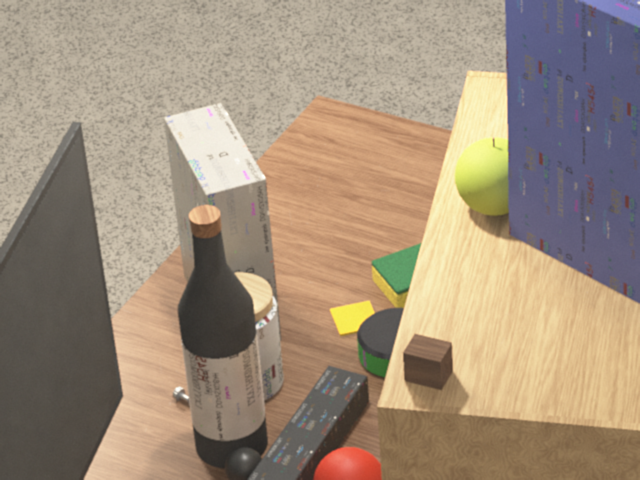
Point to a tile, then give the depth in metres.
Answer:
(351, 317), 2.591 metres

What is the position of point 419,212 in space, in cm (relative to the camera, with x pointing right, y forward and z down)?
(11.6, 273.7, -3.2)

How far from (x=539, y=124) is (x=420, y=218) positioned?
2.204ft

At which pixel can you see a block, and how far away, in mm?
(428,361), 1999 mm

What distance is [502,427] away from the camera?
198.8cm

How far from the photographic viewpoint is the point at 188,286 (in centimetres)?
231.0

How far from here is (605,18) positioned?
76.24 inches

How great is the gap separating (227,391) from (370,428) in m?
0.18

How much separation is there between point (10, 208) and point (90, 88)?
0.38 metres

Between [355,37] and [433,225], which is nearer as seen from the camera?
[433,225]

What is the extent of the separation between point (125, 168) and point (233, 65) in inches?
14.17

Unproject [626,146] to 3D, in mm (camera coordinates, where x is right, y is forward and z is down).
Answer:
(260, 1995, -79)

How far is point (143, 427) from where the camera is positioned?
2477 millimetres

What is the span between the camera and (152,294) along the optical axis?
2.65 meters

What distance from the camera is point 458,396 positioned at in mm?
2006

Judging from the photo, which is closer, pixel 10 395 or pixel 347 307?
pixel 10 395

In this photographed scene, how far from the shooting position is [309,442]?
2.39 m

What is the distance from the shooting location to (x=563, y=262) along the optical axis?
2.14 metres
